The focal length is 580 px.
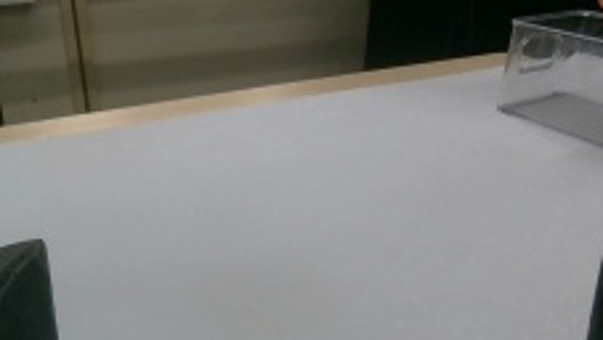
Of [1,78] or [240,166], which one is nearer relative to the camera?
[240,166]

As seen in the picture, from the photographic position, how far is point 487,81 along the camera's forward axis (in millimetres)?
575

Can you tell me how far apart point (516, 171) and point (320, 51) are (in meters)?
1.585

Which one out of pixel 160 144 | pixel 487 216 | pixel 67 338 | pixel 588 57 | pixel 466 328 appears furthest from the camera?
pixel 588 57

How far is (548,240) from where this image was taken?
1.036ft

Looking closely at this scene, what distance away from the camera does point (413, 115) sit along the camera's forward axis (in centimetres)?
47.8

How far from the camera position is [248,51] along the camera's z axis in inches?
69.57

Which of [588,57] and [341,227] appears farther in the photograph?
[588,57]

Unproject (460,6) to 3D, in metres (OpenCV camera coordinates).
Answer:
(0.410, -0.420, 1.574)

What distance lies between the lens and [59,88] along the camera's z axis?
4.806ft

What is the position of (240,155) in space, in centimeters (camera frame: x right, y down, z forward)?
(-4.2, -0.9, 39.4)

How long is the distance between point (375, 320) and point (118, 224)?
0.148 metres

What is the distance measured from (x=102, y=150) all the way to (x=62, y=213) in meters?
0.083

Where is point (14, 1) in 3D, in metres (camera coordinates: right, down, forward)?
(-0.657, -0.384, 1.312)

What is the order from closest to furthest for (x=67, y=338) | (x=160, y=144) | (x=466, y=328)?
(x=67, y=338) < (x=466, y=328) < (x=160, y=144)

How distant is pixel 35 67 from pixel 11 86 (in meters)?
0.074

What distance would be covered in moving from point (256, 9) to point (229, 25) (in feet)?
0.318

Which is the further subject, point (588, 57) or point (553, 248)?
point (588, 57)

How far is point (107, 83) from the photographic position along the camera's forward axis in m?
1.545

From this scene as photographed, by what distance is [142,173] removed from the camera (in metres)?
0.359

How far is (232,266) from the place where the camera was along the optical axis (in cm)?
27.7

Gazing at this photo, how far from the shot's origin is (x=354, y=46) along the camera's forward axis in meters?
2.012

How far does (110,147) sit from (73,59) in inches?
46.88
